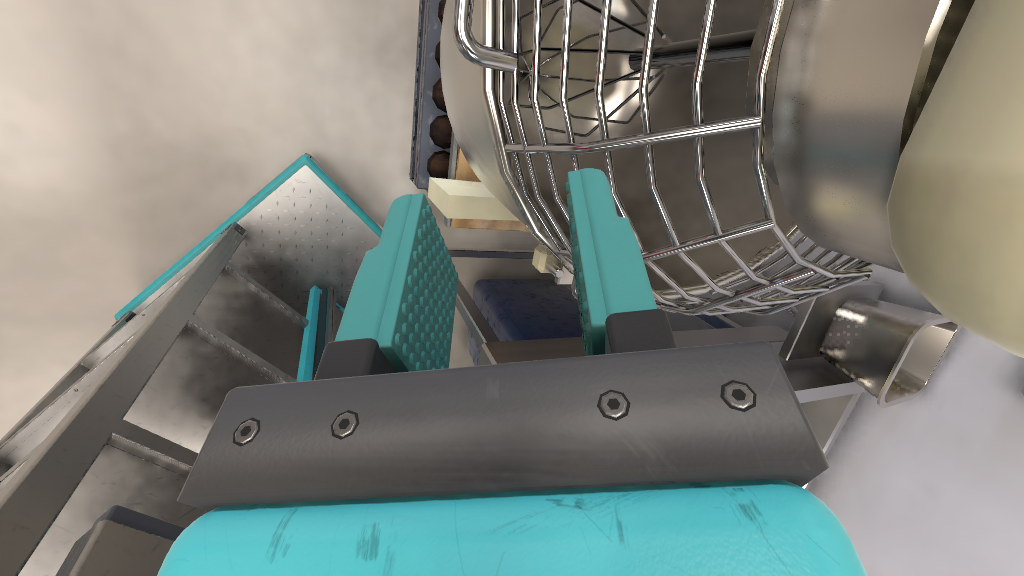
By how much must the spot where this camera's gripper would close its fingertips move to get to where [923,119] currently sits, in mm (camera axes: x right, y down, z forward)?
(134, -36, 1)

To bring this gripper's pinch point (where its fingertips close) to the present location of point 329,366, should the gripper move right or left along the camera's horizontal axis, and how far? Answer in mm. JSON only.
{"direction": "left", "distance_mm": 34}

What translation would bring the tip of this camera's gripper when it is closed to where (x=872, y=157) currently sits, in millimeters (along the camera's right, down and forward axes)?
(141, -32, 28)

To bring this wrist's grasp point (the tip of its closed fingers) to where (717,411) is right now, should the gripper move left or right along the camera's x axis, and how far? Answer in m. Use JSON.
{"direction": "right", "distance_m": 0.031}

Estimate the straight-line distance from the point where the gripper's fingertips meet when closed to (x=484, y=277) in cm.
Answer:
143.4

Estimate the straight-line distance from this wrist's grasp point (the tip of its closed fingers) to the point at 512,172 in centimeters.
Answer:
16.9

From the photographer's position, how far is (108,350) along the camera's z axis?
86.2 centimetres

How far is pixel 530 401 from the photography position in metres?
0.064

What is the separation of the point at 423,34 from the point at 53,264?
1155 millimetres

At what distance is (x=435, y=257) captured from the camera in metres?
0.122

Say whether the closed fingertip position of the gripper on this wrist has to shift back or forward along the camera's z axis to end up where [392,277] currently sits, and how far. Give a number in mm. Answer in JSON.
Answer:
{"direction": "back", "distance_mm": 32}

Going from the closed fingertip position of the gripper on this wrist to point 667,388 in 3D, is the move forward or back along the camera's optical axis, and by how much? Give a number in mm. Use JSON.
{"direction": "back", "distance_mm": 68}

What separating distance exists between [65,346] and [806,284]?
1730 mm

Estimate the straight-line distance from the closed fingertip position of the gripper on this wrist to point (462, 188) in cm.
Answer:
58.8

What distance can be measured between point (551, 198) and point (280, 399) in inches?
21.79

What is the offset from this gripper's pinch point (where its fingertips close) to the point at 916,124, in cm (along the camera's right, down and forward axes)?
(13.5, -3.5, 0.5)

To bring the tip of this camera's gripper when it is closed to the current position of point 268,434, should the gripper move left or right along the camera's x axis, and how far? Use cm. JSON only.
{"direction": "left", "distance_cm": 3.9}

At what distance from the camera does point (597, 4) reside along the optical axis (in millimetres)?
561

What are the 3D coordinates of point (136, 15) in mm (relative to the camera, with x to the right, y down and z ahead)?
(-876, -636, 956)

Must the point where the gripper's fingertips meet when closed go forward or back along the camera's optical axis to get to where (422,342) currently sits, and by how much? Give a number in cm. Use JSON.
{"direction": "back", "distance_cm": 2.7}
